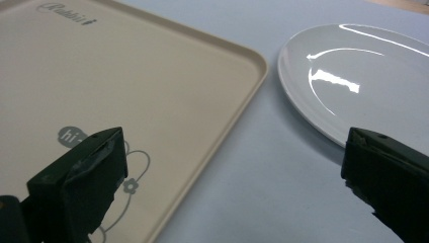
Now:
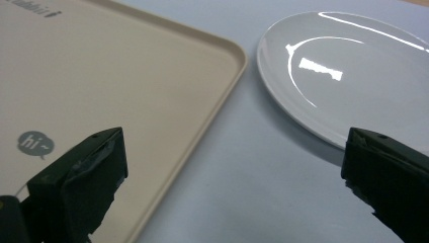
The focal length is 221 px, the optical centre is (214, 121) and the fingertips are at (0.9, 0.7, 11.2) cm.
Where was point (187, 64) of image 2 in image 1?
[210, 70]
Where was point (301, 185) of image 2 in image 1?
[317, 189]
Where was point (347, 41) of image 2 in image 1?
[367, 52]
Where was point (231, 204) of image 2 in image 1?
[248, 204]
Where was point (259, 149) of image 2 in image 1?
[278, 153]
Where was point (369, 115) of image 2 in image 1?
[388, 126]
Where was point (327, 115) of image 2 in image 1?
[345, 124]
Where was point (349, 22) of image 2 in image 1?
[369, 35]
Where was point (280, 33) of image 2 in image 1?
[301, 44]
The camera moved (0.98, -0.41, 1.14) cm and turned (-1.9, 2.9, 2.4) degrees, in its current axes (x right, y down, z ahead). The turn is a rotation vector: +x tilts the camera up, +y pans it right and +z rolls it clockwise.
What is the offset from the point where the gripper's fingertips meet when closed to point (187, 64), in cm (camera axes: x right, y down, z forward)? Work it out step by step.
Same point in image 1: (210, 70)
Lens distortion: small
Without the rotation = (210, 70) rotated by (1.9, -2.9, -2.4) degrees = (196, 63)
Shift in x = 196 − 187 = 9 px, too small to triangulate
Estimated depth ≈ 22.7 cm
Right of the camera = (x − centre x) × depth / focal length = (187 − 214) × 22.7 / 221 = -2.8 cm
Down from the camera = (y − centre y) × depth / focal length = (64 − 121) × 22.7 / 221 = -5.9 cm
Offset = (right, down, depth) − fingertips = (-2.8, -5.9, 22.7) − (0.9, 0.7, 11.2) = (-3.7, -6.6, 11.5) cm
Is that point where the fingertips would close? no
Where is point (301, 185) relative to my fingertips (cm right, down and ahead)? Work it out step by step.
Same point in image 1: (317, 189)
Lens distortion: small
Without the rotation = (317, 189) rotated by (1.9, -2.9, -2.4) degrees = (305, 176)
Shift in y = 176 − 185 = -9 px, too small to triangulate
Estimated depth ≈ 16.2 cm
Right of the camera = (x − centre x) × depth / focal length = (301 − 214) × 16.2 / 221 = 6.4 cm
Down from the camera = (y − centre y) × depth / focal length = (185 − 121) × 16.2 / 221 = 4.7 cm
Offset = (right, down, depth) − fingertips = (6.4, 4.7, 16.2) − (0.9, 0.7, 11.2) = (5.5, 4.0, 5.0) cm
Is that point where the fingertips would close? no
